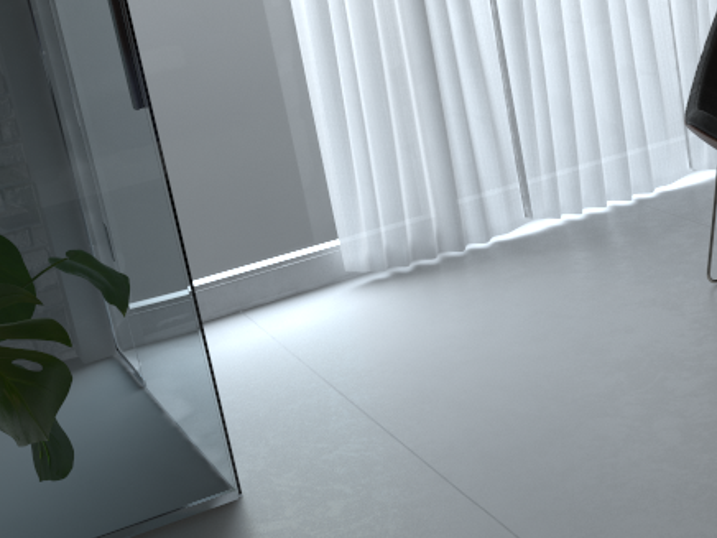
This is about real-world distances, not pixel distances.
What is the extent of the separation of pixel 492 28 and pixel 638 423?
5.45 ft

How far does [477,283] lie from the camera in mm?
4115

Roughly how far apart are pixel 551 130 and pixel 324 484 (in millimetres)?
1753

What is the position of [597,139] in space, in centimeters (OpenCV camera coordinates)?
(75, -41, 449)

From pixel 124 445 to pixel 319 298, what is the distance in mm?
1356

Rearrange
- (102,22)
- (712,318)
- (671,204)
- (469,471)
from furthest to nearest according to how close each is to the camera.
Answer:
(671,204) → (712,318) → (469,471) → (102,22)

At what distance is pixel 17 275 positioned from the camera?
248cm

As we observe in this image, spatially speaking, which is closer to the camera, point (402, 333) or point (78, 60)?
point (78, 60)

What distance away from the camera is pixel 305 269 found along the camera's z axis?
4333 mm

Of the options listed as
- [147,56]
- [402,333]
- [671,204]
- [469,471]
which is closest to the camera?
[469,471]

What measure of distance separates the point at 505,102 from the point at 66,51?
1878mm

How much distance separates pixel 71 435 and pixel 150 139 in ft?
1.96

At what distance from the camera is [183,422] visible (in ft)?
9.89

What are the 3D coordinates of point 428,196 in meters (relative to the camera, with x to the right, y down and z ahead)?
(0.21, -0.22, 4.36)

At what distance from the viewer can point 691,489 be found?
2708 mm

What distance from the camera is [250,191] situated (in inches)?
169

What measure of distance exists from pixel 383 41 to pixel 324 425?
1333mm

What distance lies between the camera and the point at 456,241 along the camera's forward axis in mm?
4391

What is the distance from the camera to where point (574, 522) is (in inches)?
106

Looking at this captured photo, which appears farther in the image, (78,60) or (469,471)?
(469,471)

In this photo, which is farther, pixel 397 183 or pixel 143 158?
pixel 397 183

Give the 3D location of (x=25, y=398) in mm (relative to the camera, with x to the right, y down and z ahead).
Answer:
(-403, 158, 1853)

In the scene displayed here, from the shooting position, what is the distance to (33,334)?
1.89 m
